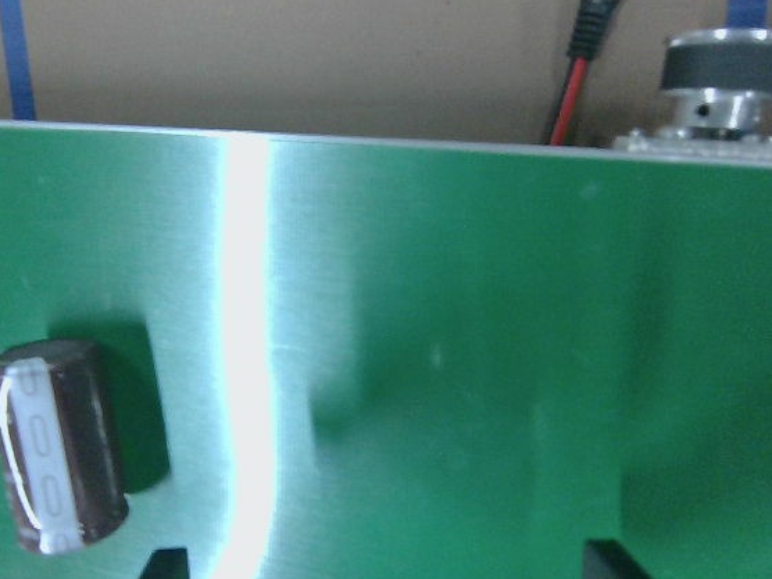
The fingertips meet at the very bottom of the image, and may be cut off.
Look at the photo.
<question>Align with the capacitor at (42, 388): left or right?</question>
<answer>Easy: left.</answer>
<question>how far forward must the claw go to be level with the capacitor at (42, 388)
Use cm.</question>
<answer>Around 1.0 centimeters forward.</answer>
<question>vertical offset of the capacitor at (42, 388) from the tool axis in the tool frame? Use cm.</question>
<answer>You'd move 4.1 centimeters up.</answer>
